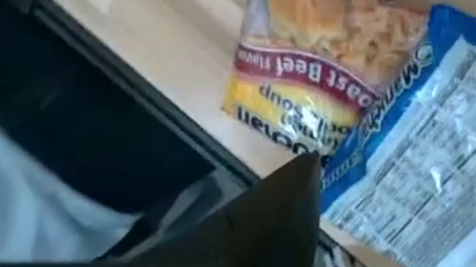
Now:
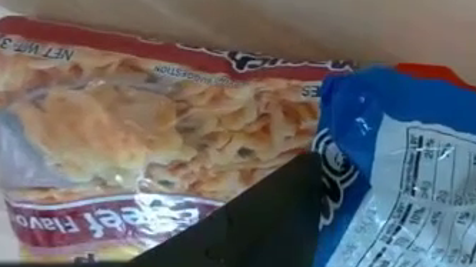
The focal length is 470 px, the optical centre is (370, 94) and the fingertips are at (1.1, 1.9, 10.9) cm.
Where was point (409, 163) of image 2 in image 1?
[466, 63]
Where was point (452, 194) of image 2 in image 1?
out of view
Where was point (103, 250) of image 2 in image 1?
[276, 85]
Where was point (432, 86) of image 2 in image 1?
out of view
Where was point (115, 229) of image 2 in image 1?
[288, 72]
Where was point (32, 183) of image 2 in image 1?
[258, 32]
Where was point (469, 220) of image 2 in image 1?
out of view
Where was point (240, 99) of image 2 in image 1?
[380, 13]
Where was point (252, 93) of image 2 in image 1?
[388, 12]
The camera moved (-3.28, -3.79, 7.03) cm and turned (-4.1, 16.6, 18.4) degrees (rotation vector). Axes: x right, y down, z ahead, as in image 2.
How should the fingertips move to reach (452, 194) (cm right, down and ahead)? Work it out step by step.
In image 1: out of view, so can't triangulate
Depth by eye ≈ 10.6 cm
Right of the camera = (x - centre x) · depth / focal length = (452 - 370) · 10.6 / 470 = 1.8 cm
Down from the camera = (y - centre y) · depth / focal length = (194 - 94) · 10.6 / 470 = 2.3 cm
Offset = (right, down, depth) - fingertips = (1.8, 2.3, 10.6) - (1.1, 1.9, 10.9) = (0.7, 0.4, -0.3) cm
Would the fingertips close on that exact spot? yes
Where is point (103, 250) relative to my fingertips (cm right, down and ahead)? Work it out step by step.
In image 1: (276, 85)
Lens distortion: small
Corrected for the turn = (276, 85) rotated by (4.1, -16.6, -18.4) degrees = (120, 106)
Shift in y = 106 - 250 = -144 px
Pixels from centre = 106 - 94 = 12 px
Depth = (focal length · move down - pixels from centre · move ahead) / shift = (470 · (-3.79) - 12 · 7.03) / (-144) = (-1781.3 - 84.36) / (-144) = -1865.66 / (-144) = 13.0 cm
Right of the camera = (x - centre x) · depth / focal length = (103 - 370) · 13.0 / 470 = -7.4 cm
Down from the camera = (y - centre y) · depth / focal length = (250 - 94) · 13.0 / 470 = 4.3 cm
Offset = (right, down, depth) - fingertips = (-7.4, 4.3, 13.0) - (1.1, 1.9, 10.9) = (-8.5, 2.4, 2.1) cm
Would the fingertips close on that exact spot? no
